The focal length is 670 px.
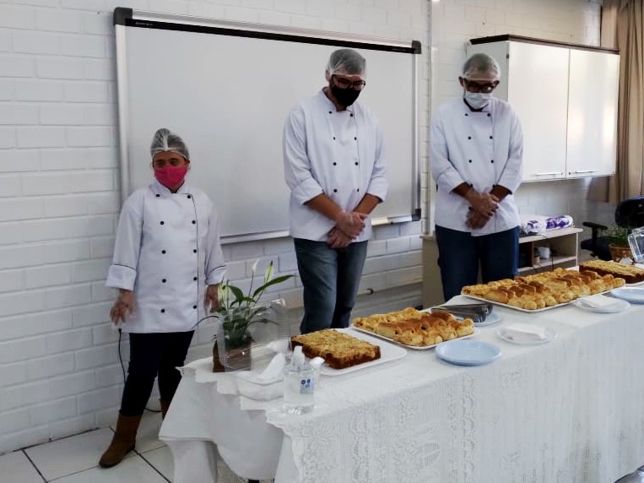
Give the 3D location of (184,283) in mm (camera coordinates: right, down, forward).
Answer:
(-593, 180, 2913)

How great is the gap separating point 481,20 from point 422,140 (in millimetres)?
1070

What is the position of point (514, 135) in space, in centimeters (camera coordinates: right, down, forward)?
(100, -55, 346)

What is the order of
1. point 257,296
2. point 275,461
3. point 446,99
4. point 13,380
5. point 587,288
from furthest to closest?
point 446,99, point 13,380, point 587,288, point 257,296, point 275,461

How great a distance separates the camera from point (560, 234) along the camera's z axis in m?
4.71

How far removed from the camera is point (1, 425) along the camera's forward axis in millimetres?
3070

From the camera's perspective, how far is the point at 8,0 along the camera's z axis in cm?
290

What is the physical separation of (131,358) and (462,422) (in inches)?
64.7

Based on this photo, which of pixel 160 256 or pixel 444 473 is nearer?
pixel 444 473

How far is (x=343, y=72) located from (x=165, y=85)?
91cm

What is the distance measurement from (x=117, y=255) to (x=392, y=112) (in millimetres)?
2126

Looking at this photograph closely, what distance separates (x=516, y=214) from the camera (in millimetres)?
3475

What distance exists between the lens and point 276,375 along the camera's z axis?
5.73 feet

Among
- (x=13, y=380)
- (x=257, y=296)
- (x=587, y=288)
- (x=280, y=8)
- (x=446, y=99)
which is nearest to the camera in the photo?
(x=257, y=296)

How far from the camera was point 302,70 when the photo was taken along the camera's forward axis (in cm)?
381

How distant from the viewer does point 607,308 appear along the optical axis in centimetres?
236

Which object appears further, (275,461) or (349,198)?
(349,198)

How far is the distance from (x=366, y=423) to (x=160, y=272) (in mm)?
1473

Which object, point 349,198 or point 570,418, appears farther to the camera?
point 349,198

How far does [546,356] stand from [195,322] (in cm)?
154

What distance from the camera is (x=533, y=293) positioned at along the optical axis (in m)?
2.51

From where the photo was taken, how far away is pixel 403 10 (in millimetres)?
4306

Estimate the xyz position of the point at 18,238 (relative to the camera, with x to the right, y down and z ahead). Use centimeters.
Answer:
(-134, -1, 302)
